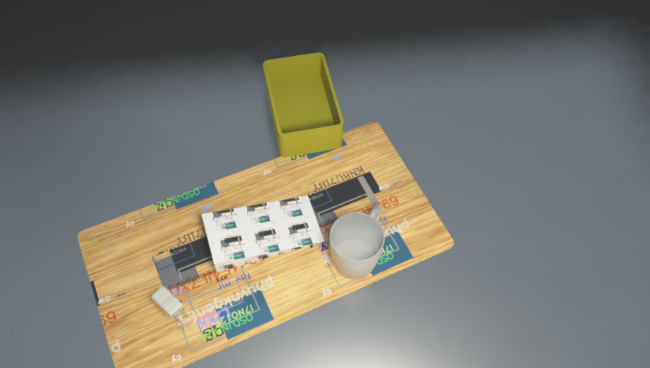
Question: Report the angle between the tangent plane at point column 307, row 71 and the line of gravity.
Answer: Approx. 0°

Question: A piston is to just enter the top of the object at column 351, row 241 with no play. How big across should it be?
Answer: Approx. 75 mm

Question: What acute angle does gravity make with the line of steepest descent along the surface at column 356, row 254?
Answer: Approx. 90°

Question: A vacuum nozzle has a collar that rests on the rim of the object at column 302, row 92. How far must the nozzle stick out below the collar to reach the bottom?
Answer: Approx. 56 mm

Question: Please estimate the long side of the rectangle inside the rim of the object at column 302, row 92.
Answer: Approx. 156 mm

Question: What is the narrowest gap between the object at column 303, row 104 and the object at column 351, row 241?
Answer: Approx. 151 mm

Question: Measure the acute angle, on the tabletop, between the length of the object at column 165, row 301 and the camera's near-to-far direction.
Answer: Approx. 50°

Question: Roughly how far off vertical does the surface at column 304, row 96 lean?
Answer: Approx. 90°

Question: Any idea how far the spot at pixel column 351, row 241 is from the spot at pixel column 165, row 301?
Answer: Approx. 290 mm

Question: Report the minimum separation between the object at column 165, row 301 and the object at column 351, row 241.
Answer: Approx. 221 mm

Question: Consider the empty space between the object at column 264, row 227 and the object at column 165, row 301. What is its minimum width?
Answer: Approx. 70 mm

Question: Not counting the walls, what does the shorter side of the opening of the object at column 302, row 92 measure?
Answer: Approx. 99 mm

